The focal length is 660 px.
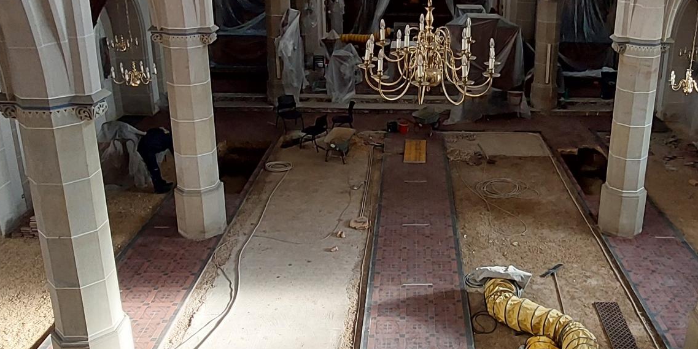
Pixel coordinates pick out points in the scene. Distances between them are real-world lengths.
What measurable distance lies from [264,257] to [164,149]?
3.74m

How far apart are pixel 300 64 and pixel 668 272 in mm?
11693

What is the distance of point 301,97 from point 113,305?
38.9 feet

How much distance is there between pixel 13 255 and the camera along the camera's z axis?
11.1 m

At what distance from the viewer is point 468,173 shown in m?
13.6

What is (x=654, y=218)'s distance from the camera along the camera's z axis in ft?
37.2

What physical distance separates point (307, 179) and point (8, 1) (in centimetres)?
785

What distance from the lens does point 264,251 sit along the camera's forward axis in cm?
1074

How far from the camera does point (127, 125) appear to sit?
531 inches

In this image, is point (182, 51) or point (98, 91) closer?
point (98, 91)

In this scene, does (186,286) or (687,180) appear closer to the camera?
(186,286)

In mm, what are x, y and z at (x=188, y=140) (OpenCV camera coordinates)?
(-2410, -547, 10601)

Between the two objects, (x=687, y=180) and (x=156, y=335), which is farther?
(x=687, y=180)

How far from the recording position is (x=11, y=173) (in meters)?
12.1

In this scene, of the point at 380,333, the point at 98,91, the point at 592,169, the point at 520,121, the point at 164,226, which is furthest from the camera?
the point at 520,121

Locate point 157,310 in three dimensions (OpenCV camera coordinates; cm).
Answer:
(-247, 177, 931)

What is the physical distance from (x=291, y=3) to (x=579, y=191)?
11046 mm

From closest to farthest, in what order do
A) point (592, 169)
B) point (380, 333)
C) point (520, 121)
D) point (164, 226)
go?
point (380, 333), point (164, 226), point (592, 169), point (520, 121)

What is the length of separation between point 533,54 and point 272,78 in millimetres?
7616

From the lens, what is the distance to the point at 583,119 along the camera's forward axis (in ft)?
55.6

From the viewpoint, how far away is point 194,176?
1089cm

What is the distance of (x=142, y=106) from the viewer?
17.6 meters

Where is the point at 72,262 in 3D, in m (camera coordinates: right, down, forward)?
(-2.70, 0.86, 7.11)
